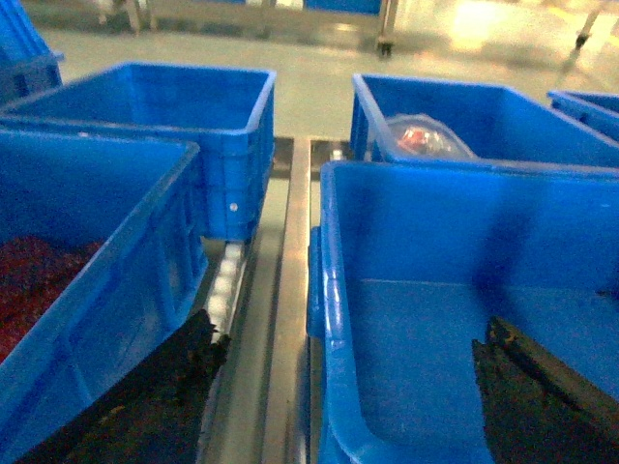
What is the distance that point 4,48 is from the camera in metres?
0.69

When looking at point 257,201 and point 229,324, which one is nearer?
point 229,324

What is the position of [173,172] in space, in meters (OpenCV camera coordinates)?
(-0.142, -0.067, 0.380)

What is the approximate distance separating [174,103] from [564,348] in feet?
2.74

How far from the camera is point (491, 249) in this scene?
1.622 feet

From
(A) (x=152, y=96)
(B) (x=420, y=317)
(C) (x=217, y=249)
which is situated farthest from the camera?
(A) (x=152, y=96)

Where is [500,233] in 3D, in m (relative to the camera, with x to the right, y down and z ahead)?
(0.224, -0.010, 0.482)

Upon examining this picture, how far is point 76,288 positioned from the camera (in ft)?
0.77

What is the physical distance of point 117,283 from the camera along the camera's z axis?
0.926 ft

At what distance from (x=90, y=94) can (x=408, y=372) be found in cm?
69.5

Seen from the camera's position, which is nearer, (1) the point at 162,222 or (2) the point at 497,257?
(1) the point at 162,222

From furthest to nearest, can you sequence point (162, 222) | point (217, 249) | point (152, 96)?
point (152, 96) > point (217, 249) > point (162, 222)

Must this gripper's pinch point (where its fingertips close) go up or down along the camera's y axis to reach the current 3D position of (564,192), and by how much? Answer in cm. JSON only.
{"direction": "up", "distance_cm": 7.9}

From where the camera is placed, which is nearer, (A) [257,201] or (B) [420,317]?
(B) [420,317]

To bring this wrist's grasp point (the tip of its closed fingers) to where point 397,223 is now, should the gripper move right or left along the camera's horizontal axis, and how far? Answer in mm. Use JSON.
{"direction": "right", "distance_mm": 85}

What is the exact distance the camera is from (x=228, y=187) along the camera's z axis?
0.53 m

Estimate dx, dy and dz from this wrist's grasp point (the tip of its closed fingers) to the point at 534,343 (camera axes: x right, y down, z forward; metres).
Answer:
(0.039, 0.000, -0.014)

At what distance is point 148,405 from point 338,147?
89.5 cm

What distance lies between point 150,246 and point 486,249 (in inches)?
15.37

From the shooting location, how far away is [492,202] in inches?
18.03

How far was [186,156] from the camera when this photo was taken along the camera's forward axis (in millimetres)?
415

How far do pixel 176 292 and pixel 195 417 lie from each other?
0.36 metres

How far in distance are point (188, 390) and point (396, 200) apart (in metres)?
0.40

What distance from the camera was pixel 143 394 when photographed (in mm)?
71

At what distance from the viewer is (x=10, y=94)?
691 mm

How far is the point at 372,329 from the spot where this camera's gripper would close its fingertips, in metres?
0.36

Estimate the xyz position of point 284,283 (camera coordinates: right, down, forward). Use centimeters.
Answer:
(-4.5, 5.6, 51.2)
